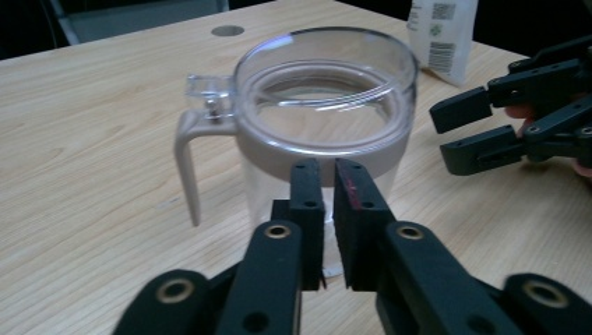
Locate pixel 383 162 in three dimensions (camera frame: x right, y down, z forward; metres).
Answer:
(0.032, -0.002, 0.113)

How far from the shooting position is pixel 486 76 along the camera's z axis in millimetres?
356

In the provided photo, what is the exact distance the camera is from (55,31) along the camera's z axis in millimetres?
1376

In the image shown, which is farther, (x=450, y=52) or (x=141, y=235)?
(x=450, y=52)

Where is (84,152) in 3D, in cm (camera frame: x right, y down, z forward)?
(-17.4, -1.2, 24.7)

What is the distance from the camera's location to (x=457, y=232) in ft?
0.63

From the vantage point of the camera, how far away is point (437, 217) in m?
0.20

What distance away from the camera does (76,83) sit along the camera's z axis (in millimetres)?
332

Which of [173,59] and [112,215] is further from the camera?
[173,59]

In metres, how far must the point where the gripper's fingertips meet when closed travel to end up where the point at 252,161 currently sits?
0.03

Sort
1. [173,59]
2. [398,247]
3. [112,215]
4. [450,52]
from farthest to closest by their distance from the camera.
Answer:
1. [173,59]
2. [450,52]
3. [112,215]
4. [398,247]

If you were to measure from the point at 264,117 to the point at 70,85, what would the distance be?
1.078ft

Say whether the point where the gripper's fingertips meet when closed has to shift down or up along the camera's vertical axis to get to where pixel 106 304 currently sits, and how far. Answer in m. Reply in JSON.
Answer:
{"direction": "down", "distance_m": 0.065}

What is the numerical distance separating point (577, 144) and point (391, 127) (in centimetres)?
11.1

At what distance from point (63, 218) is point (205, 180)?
0.09 m

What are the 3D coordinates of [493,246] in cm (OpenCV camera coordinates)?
(12.2, 4.8, 18.6)

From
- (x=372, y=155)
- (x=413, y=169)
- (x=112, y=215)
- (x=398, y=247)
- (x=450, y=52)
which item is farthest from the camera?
(x=450, y=52)

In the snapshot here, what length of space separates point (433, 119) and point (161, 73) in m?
0.30

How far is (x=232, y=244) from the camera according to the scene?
18.6 centimetres

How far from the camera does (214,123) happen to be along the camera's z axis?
12.5cm

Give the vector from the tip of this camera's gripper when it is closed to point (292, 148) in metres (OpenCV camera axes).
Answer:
(-0.011, -0.014, -0.015)

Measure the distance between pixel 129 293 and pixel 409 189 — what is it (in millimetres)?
190

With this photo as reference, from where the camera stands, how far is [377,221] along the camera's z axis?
0.07m

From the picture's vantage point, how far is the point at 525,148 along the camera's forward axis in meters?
0.17

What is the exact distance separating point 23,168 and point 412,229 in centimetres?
28.8

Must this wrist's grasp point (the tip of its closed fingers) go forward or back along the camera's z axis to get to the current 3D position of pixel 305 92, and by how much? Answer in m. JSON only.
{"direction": "forward", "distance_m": 0.038}

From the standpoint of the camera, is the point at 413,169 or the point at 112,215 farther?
the point at 413,169
